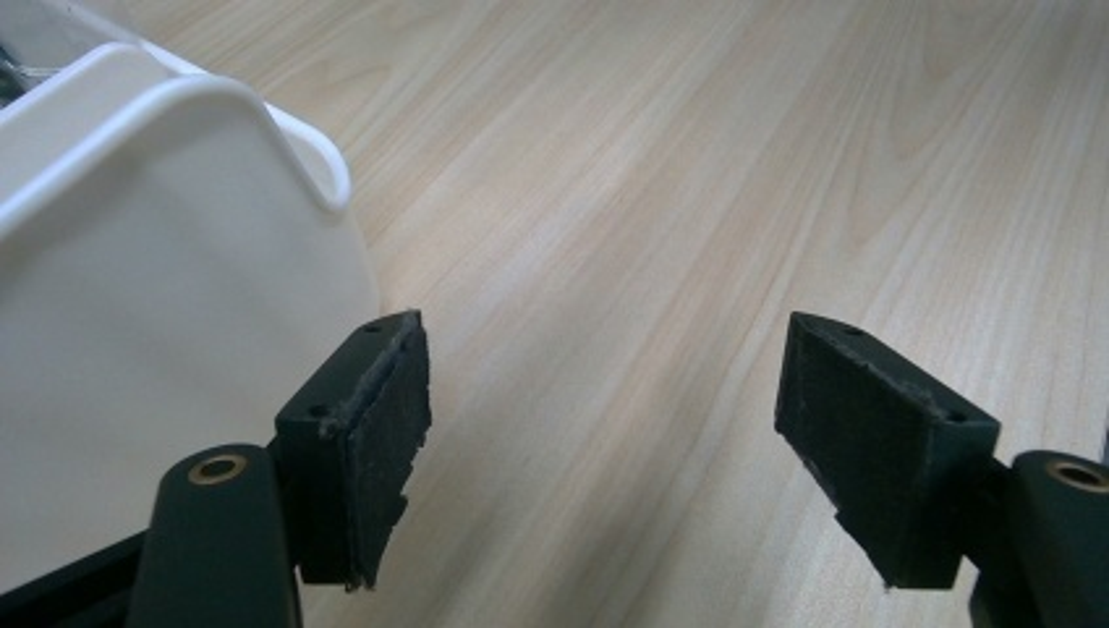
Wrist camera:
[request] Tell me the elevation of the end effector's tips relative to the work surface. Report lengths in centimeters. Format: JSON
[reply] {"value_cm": 3.4}
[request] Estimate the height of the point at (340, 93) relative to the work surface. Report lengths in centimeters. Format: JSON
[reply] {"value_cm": 0.0}
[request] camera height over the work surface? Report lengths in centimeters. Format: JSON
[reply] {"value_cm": 13.7}
